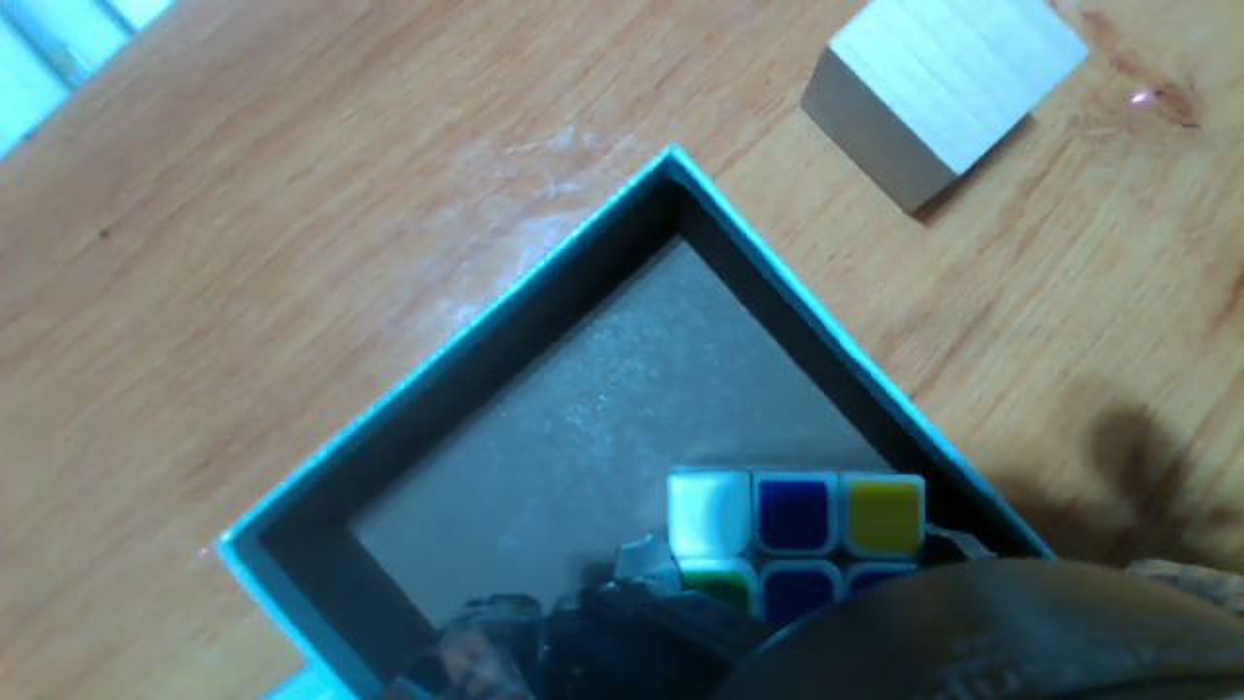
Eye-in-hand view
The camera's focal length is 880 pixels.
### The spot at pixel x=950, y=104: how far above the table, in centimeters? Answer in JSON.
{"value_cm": 5}

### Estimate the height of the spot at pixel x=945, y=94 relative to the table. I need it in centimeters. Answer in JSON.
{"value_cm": 5}

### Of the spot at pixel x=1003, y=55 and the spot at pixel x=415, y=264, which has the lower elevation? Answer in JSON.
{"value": "spot at pixel x=415, y=264"}

